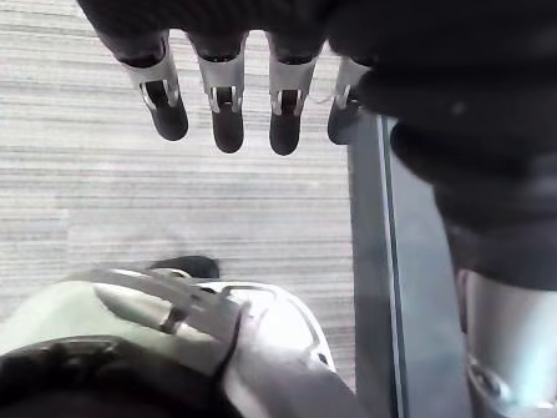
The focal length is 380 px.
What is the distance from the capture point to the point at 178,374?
0.139 m

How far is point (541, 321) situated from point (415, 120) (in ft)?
0.159

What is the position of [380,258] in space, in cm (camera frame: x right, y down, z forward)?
(14.5, 7.1, 53.5)

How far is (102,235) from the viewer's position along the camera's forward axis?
575mm

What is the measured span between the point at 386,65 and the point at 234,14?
36 millimetres

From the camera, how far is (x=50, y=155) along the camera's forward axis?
1.897 ft

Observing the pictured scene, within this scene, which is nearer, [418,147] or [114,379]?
[418,147]

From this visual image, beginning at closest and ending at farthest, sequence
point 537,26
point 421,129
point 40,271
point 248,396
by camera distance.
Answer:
1. point 537,26
2. point 421,129
3. point 248,396
4. point 40,271

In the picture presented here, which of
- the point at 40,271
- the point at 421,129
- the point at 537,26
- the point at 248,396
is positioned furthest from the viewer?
the point at 40,271

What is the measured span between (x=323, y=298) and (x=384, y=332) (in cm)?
12.6

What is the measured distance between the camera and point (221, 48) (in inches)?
4.21

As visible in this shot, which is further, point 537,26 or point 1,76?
point 1,76

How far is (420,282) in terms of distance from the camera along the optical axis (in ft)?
1.690

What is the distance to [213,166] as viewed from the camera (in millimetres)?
632

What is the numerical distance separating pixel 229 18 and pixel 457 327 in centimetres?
54.5

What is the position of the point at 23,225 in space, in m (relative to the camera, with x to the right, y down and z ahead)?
(-0.377, 0.024, 0.552)

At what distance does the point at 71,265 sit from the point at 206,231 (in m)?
0.206

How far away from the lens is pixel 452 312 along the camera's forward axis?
1.705 ft

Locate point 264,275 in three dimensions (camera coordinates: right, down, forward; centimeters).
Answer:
(-2.2, 10.9, 61.3)

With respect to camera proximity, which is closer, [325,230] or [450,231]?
[450,231]

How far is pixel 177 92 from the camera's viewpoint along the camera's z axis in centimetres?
15.1

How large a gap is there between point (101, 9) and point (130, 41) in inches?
0.55

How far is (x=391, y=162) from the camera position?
21.16 inches
